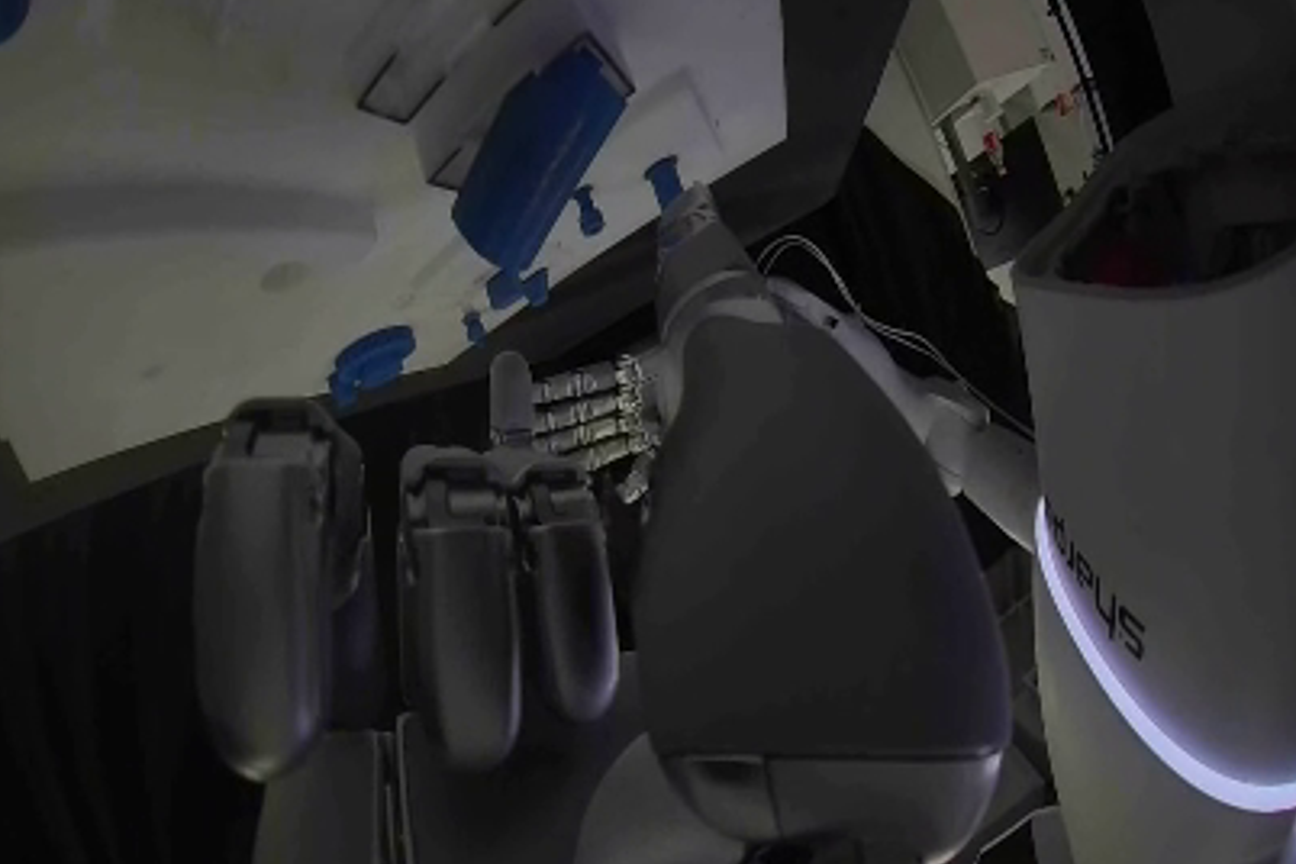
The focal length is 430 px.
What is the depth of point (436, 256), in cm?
21.4
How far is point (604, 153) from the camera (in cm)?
18.9
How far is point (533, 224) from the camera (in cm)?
12.7
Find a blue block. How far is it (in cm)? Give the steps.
Pixel: (536, 146)
Opposite edges: (476, 249), (600, 45)
Apparent size = √((600 − 476)² + (249 − 45)²) = 239 px
Actual size ≈ 6.2 cm
Distance from the camera = focal length × actual size ÷ apparent size = 430 × 6.2 ÷ 239 = 11.2 cm
